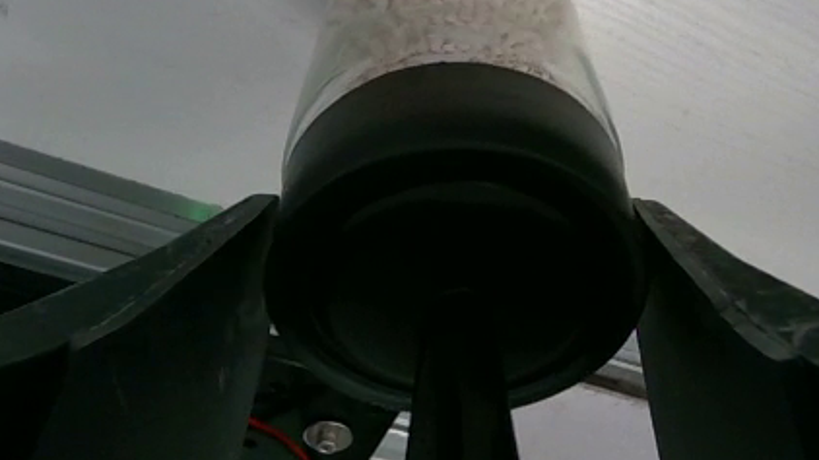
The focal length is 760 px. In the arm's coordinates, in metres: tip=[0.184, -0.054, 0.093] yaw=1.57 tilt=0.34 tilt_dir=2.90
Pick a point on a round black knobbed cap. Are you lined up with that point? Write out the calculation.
Round black knobbed cap: at (447, 181)
Spot straight below the gripper: (438, 35)
Error right in the image ≈ -0.001 m
Error up in the image ≈ 0.030 m (as if seen from straight overhead; perspective puts the point's pixel below the landing spot)
Image right, in the arm's axes = (cos(yaw), sin(yaw)) = (cos(1.57), sin(1.57)) = (0.001, 1.000)
Image up, in the arm's axes = (-sin(yaw), cos(yaw)) = (-1.000, 0.001)
Move = error right * image right + error up * image up = -0.001 * (0.001, 1.000) + 0.030 * (-1.000, 0.001) = (-0.030, -0.001) m
Goal = tip + move = (0.184, -0.054) + (-0.030, -0.001) = (0.154, -0.055) m
Distance to move = sqrt((-0.030)^2 + (-0.001)^2) = 0.030 m
Lined up (within 0.02 m)? 0.030 >= 0.02, so no
